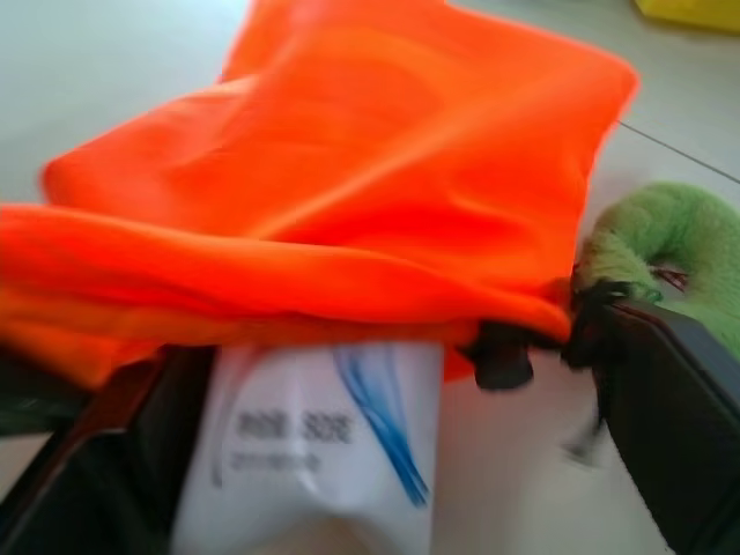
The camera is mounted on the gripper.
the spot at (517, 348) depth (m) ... 0.076
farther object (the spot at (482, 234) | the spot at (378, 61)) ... spot at (378, 61)
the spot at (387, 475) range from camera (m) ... 0.061
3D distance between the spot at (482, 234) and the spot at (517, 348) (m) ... 0.021
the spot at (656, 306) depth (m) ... 0.075
